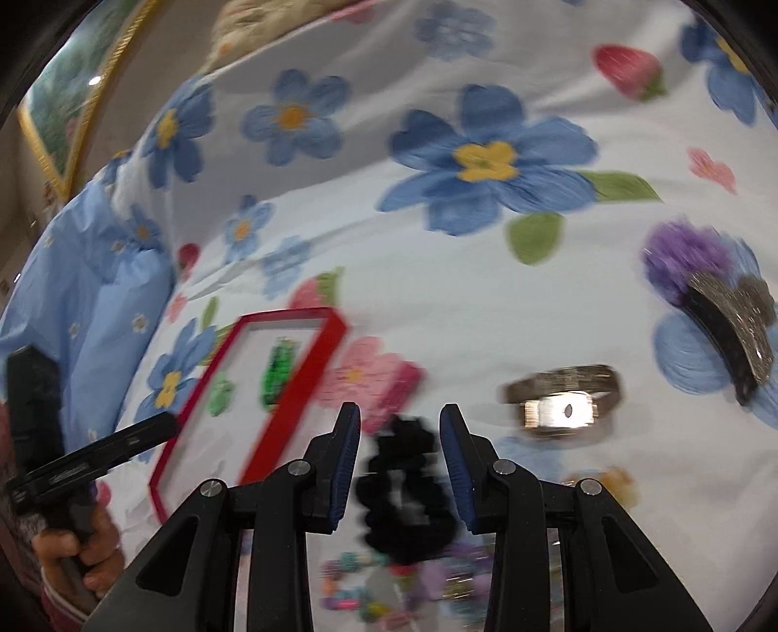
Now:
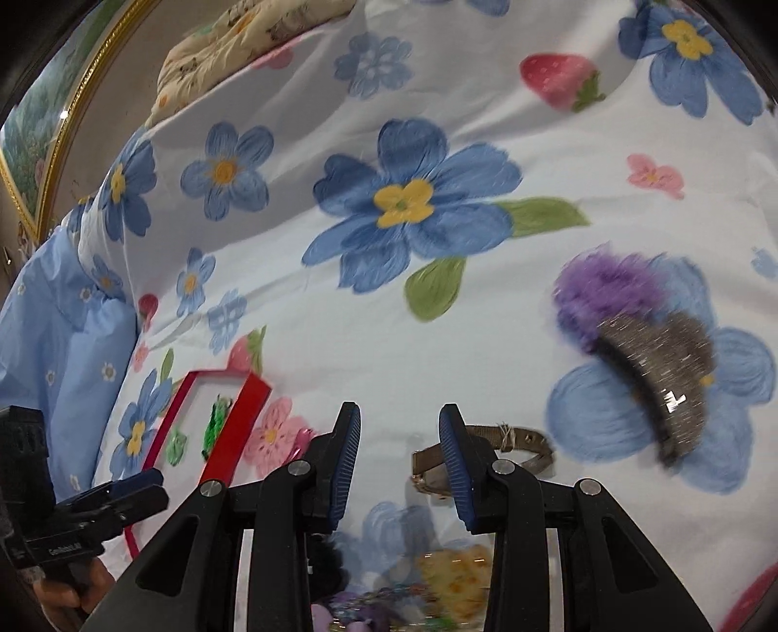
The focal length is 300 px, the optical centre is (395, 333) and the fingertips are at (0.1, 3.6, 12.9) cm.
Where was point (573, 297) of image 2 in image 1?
[663, 255]
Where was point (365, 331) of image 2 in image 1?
[466, 270]
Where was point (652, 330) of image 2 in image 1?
[729, 288]
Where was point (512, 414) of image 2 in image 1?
[623, 348]
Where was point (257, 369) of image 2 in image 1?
[332, 310]
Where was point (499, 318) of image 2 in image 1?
[599, 268]
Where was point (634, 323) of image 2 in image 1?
[714, 281]
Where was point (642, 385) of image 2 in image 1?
[717, 337]
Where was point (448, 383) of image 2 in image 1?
[557, 320]
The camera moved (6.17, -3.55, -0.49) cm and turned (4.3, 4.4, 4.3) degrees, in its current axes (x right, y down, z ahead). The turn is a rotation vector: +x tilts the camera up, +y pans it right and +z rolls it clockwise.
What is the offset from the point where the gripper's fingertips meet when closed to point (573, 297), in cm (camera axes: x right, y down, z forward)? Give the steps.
Same point in image 1: (663, 255)
Lens distortion: too large to triangulate
Depth by eye ≈ 16.7 cm
Right of the camera ≈ 11.4 cm
Down from the camera ≈ -2.3 cm
Offset = (right, down, depth) − fingertips = (11.4, -2.3, 16.7) − (0.1, 3.6, 12.9) = (11.3, -5.9, 3.8) cm
Between the fingers? no
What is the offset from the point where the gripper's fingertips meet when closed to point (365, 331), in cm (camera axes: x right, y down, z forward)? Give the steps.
Same point in image 1: (466, 270)
Lens distortion: small
Corrected for the turn = (466, 270) rotated by (-4.3, -4.4, -4.3) degrees = (437, 290)
Shift in x = 437 − 365 = 72 px
Pixels from centre = 437 − 395 = 42 px
Depth = (focal length × move right − pixels from centre × move ahead) / shift = (300 × 6.17 − 42 × (-0.49)) / 72 = (1851 − (-20.58)) / 72 = 1871.58 / 72 = 26.0 cm
Right of the camera = (x − centre x) × depth / focal length = (365 − 395) × 26.0 / 300 = -2.6 cm
Down from the camera = (y − centre y) × depth / focal length = (331 − 333) × 26.0 / 300 = -0.2 cm
Offset = (right, down, depth) − fingertips = (-2.6, -0.2, 26.0) − (0.1, 3.6, 12.9) = (-2.7, -3.8, 13.1) cm
Between the fingers? no
